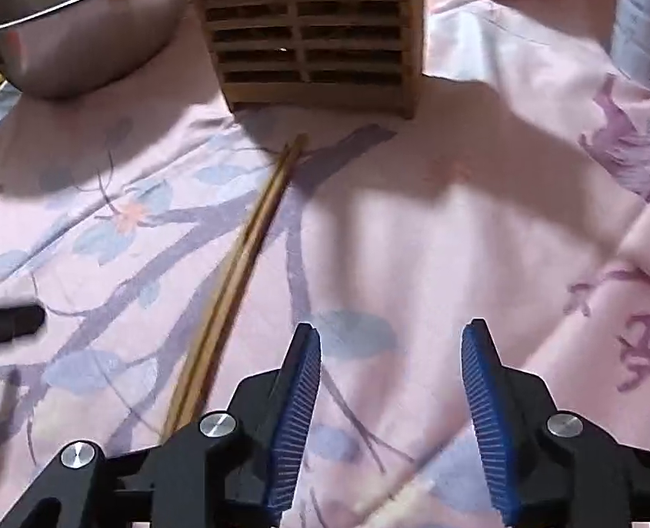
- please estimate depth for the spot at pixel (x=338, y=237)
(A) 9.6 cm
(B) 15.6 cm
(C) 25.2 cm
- C
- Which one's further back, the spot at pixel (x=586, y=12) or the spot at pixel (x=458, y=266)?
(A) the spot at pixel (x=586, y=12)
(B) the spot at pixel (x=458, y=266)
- A
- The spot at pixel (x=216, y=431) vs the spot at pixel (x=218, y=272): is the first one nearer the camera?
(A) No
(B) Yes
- B
